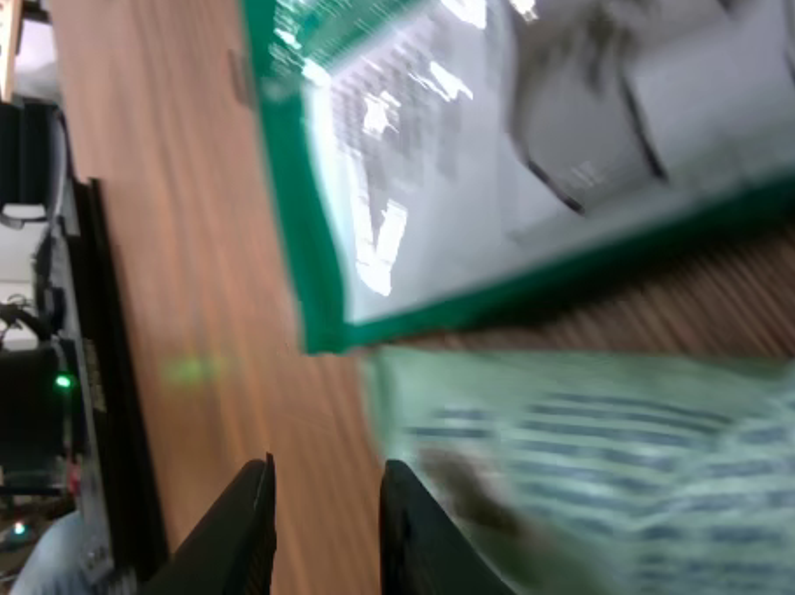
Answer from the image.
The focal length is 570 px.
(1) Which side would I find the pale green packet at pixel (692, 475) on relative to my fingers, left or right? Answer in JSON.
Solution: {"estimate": "right"}
